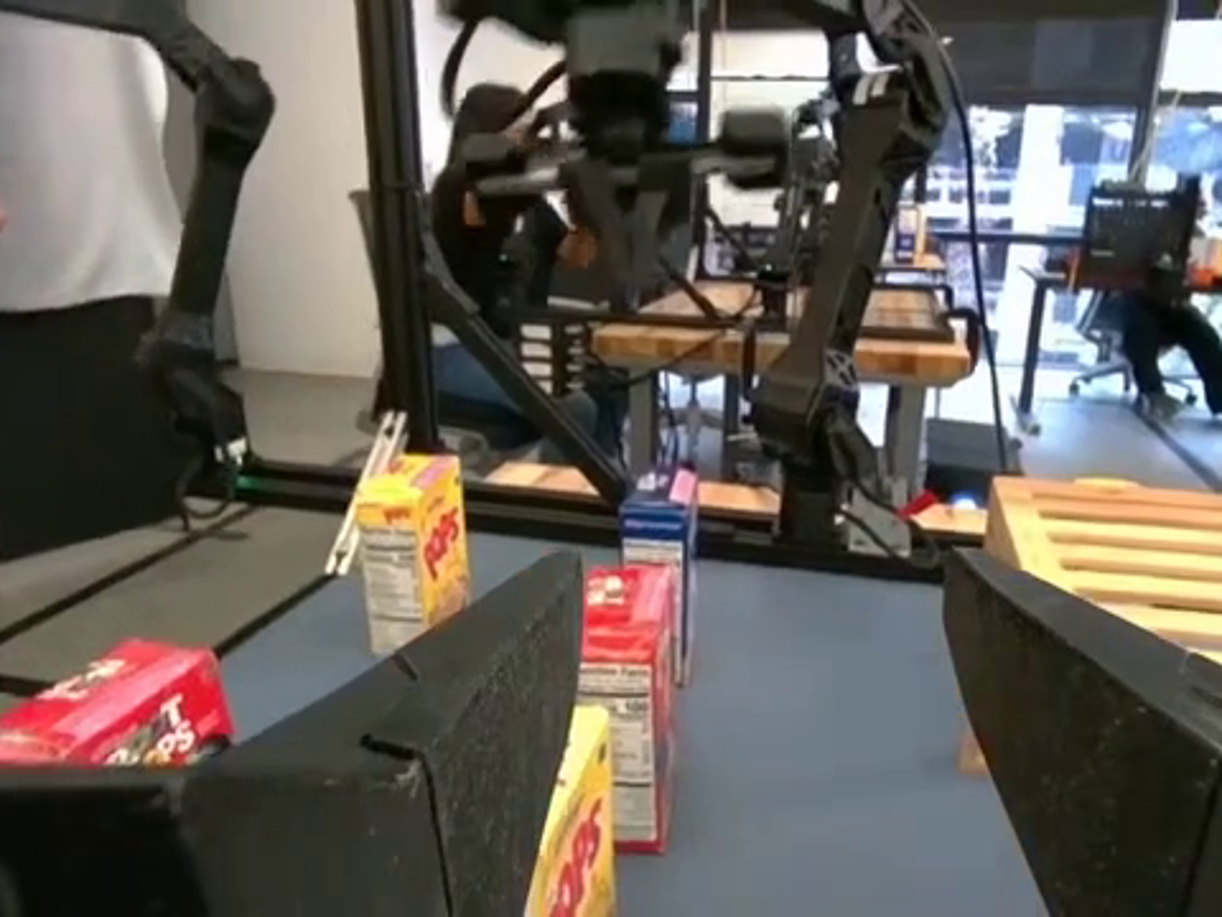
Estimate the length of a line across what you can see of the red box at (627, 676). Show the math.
Real size ≈ 13.4 cm
Endpoints: (625, 849), (629, 569)
Apparent size = √((629 − 625)² + (849 − 569)²) = 280 px
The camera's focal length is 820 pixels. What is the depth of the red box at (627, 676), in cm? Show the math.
Depth = focal length × real size ÷ apparent size = 820 × 13.4 ÷ 280 = 39.2 cm
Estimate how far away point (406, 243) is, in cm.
69.1
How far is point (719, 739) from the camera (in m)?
0.482
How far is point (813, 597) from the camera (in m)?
0.649
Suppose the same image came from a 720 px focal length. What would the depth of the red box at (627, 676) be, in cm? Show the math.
Depth = focal length × real size ÷ apparent size = 720 × 13.4 ÷ 280 = 34.5 cm
